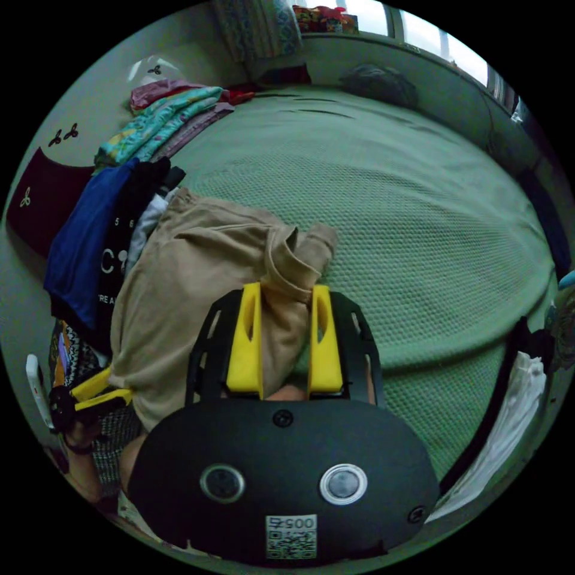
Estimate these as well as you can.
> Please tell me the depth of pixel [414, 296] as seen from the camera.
approx. 16.8 centimeters
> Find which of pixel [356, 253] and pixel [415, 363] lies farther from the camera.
pixel [356, 253]
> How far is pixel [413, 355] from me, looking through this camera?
approx. 14.1 centimeters
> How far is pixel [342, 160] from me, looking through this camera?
approx. 24.7 centimeters
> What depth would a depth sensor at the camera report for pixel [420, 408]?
approx. 12.9 centimeters
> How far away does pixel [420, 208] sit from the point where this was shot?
approx. 20.0 centimeters
